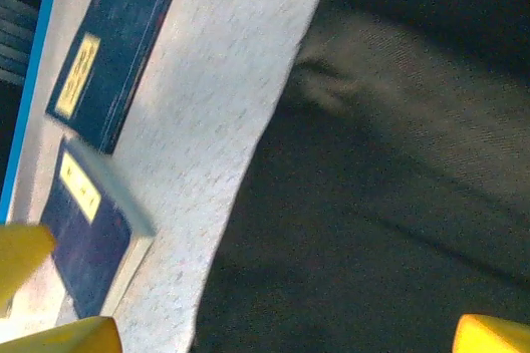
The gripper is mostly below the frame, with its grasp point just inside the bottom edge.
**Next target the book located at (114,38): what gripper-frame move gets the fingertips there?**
0.18 metres left / 0.03 metres up / 0.39 metres forward

